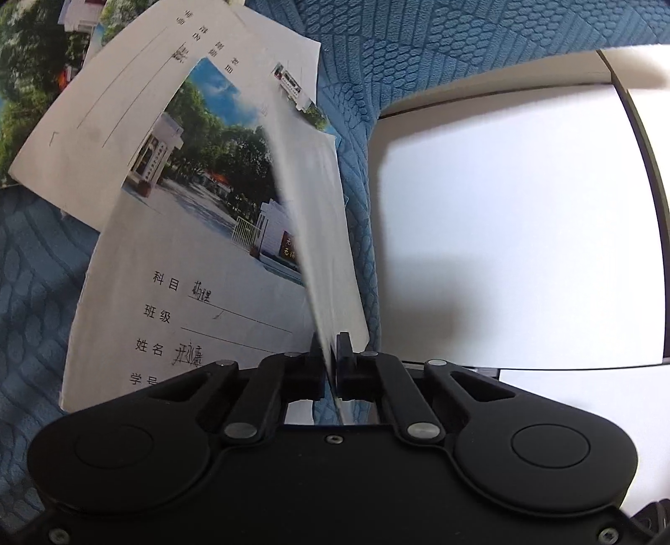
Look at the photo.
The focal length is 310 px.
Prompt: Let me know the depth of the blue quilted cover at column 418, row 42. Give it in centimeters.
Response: 23.7 cm.

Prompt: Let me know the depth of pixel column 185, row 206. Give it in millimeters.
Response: 146 mm.

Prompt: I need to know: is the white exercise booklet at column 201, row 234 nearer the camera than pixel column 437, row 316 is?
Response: Yes.

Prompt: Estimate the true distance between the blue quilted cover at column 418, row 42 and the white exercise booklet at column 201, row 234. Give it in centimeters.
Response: 26.2 cm.

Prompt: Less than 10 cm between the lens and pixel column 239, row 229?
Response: No.

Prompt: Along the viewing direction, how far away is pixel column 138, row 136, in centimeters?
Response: 12.2 cm.

